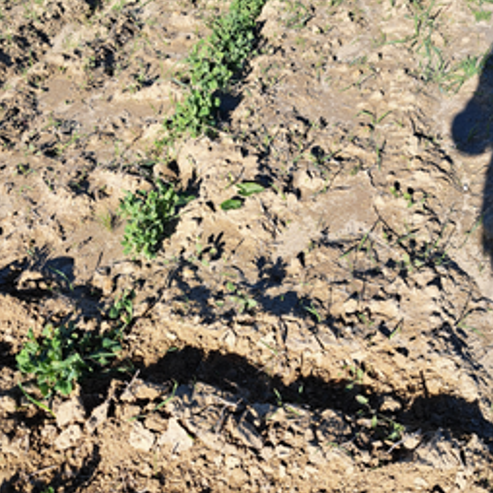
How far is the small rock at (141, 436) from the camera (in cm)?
293.2
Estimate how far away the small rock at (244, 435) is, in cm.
285.5
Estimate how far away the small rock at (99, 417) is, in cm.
305.1
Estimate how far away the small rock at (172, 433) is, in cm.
291.0
